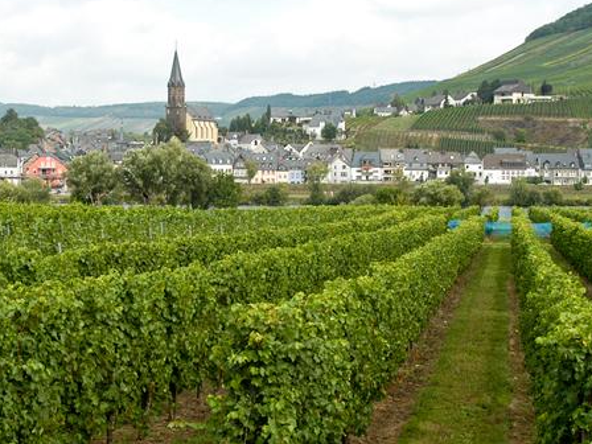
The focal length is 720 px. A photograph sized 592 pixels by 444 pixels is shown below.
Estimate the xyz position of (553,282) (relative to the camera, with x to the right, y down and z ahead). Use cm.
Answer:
(499, 118, 1431)

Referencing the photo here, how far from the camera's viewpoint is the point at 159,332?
38.5ft

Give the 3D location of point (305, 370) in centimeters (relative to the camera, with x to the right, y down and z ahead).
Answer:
(11, 175, 843)

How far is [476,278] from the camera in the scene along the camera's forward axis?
3311cm

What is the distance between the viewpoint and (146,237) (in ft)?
112

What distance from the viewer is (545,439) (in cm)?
833

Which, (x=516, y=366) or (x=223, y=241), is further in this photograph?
(x=223, y=241)

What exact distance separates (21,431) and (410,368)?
1001 centimetres

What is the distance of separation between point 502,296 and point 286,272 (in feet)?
41.4

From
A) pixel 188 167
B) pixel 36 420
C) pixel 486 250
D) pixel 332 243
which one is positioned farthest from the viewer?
pixel 188 167

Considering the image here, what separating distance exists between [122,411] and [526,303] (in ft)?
32.5

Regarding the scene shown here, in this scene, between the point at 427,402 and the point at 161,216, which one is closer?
the point at 427,402

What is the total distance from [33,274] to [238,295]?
425cm

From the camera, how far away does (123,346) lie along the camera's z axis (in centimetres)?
1075

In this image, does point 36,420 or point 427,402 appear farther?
point 427,402

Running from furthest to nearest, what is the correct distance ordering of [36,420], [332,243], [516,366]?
1. [332,243]
2. [516,366]
3. [36,420]

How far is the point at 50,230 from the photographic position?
27.0 meters

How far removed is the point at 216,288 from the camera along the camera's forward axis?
1460cm

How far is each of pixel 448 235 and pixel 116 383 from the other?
64.5 ft

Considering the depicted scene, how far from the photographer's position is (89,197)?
248 ft

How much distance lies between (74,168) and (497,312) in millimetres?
59681

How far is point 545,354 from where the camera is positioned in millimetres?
9890

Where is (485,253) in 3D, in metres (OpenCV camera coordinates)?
(12.02, 2.00, 46.58)
